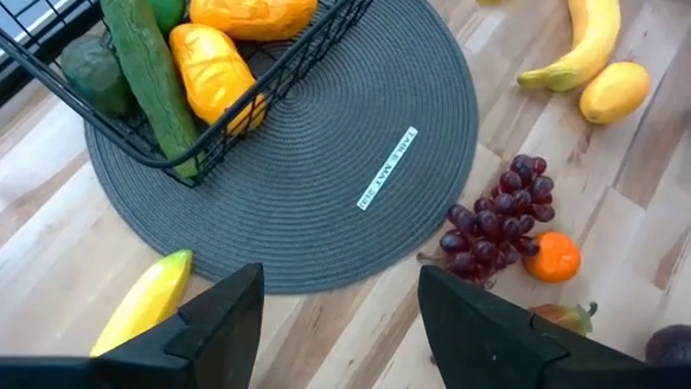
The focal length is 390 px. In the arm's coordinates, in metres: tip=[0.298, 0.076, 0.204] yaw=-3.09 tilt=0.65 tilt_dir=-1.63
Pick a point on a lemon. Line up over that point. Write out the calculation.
Lemon: pixel (615, 93)
Spot straight below the gripper: (306, 316)
Gap right in the image ~ 0.285 m
Gap up in the image ~ 0.200 m
Image right, in the arm's axes = (cos(yaw), sin(yaw)) = (cos(-3.09), sin(-3.09)) = (-0.999, -0.052)
Image up, in the arm's axes = (-sin(yaw), cos(yaw)) = (0.052, -0.999)
Move = gap right * image right + gap up * image up = 0.285 * (-0.999, -0.052) + 0.200 * (0.052, -0.999) = (-0.274, -0.215) m
New position = tip + move = (0.298, 0.076) + (-0.274, -0.215) = (0.024, -0.139) m
Distance to move = sqrt((-0.274)**2 + (-0.215)**2) = 0.348 m
Lined up before the move (within 0.02 m)? 0.348 >= 0.02, so no
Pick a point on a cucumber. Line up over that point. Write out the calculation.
Cucumber: pixel (144, 55)
Spot straight below the gripper: (306, 316)
Gap right in the image ~ -0.133 m
Gap up in the image ~ 0.195 m
Image right, in the arm's axes = (cos(yaw), sin(yaw)) = (cos(-3.09), sin(-3.09)) = (-0.999, -0.052)
Image up, in the arm's axes = (-sin(yaw), cos(yaw)) = (0.052, -0.999)
Move = gap right * image right + gap up * image up = -0.133 * (-0.999, -0.052) + 0.195 * (0.052, -0.999) = (0.143, -0.188) m
New position = tip + move = (0.298, 0.076) + (0.143, -0.188) = (0.441, -0.112) m
Distance to move = sqrt(0.143**2 + (-0.188)**2) = 0.236 m
Lined up before the move (within 0.02 m)? 0.236 >= 0.02, so no
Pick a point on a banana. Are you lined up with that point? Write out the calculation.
Banana: pixel (592, 29)
Spot straight below the gripper: (306, 316)
Gap right in the image ~ 0.280 m
Gap up in the image ~ 0.275 m
Image right, in the arm's axes = (cos(yaw), sin(yaw)) = (cos(-3.09), sin(-3.09)) = (-0.999, -0.052)
Image up, in the arm's axes = (-sin(yaw), cos(yaw)) = (0.052, -0.999)
Move = gap right * image right + gap up * image up = 0.280 * (-0.999, -0.052) + 0.275 * (0.052, -0.999) = (-0.265, -0.289) m
New position = tip + move = (0.298, 0.076) + (-0.265, -0.289) = (0.033, -0.213) m
Distance to move = sqrt((-0.265)**2 + (-0.289)**2) = 0.392 m
Lined up (within 0.02 m)? 0.392 >= 0.02, so no
